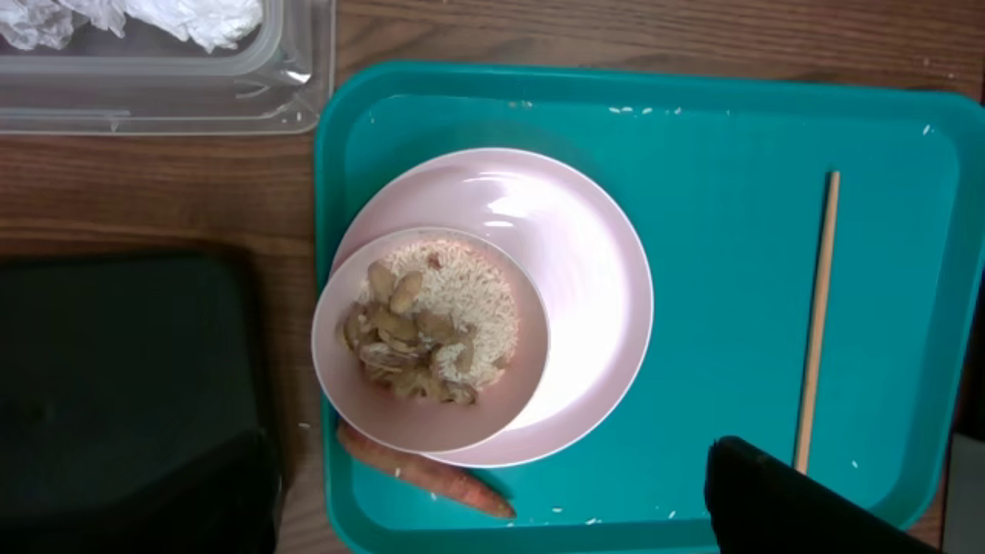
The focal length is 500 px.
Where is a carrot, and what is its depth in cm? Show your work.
Pixel: (439, 477)
Edge pixels: (337, 435), (513, 508)
Apparent size = √((513 - 337)² + (508 - 435)²) = 191 px
Actual size ≈ 12.0 cm
Depth = focal length · actual size / apparent size = 500 · 12.0 / 191 = 31.4 cm
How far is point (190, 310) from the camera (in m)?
0.281
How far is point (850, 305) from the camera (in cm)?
32.9
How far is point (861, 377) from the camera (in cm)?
34.0
